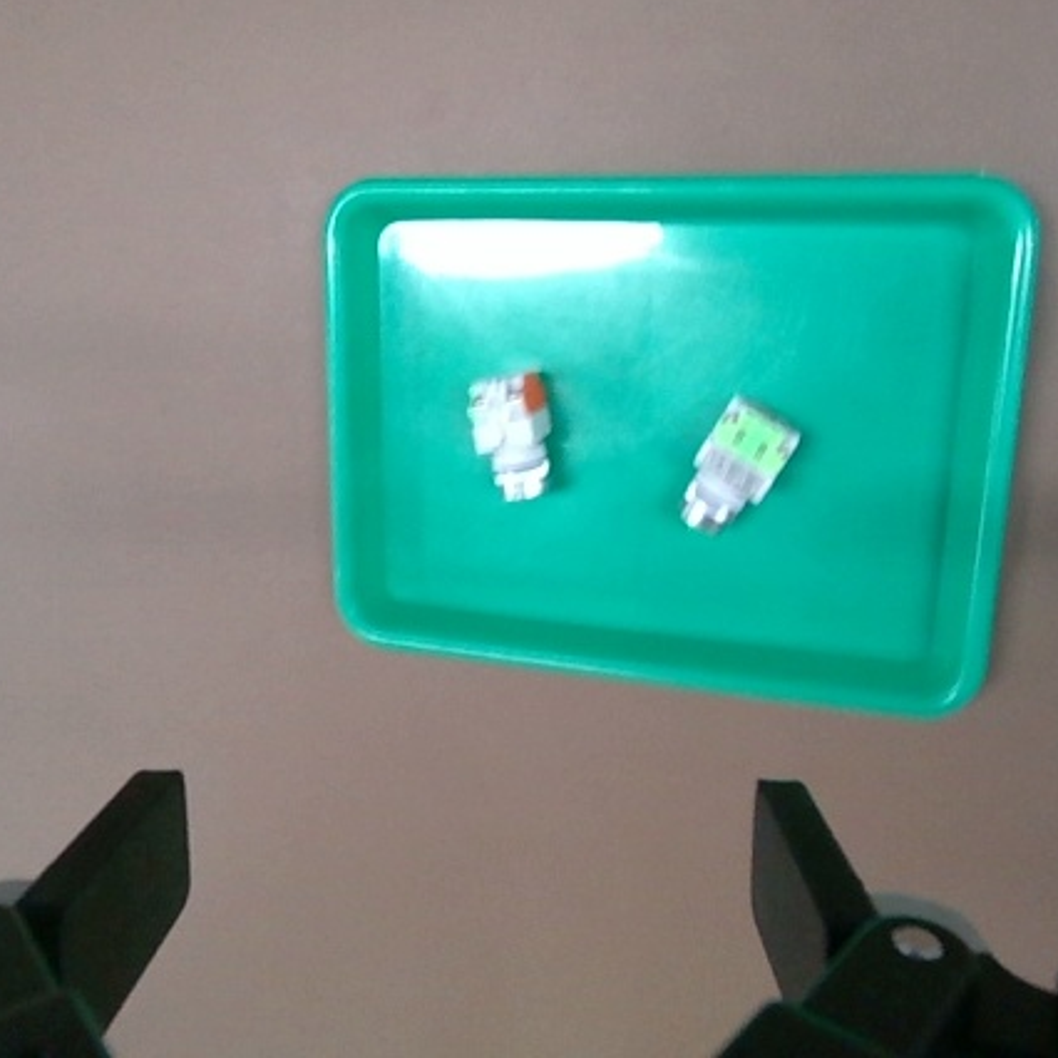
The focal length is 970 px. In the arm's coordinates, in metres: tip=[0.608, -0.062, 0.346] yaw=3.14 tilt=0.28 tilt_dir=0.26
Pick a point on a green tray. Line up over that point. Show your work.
Green tray: at (853, 301)
Where the gripper would land: (689, 495)
Error right in the image ≈ 0.074 m
Error up in the image ≈ 0.091 m
Image right, in the arm's axes = (cos(yaw), sin(yaw)) = (cos(3.14), sin(3.14)) = (-1.000, 0.002)
Image up, in the arm's axes = (-sin(yaw), cos(yaw)) = (-0.002, -1.000)
Move = error right * image right + error up * image up = 0.074 * (-1.000, 0.002) + 0.091 * (-0.002, -1.000) = (-0.074, -0.091) m
New position = tip + move = (0.608, -0.062) + (-0.074, -0.091) = (0.534, -0.153) m
Distance to move = sqrt((-0.074)^2 + (-0.091)^2) = 0.117 m
Lined up to begin with (within 0.02 m)? 0.117 >= 0.02, so no
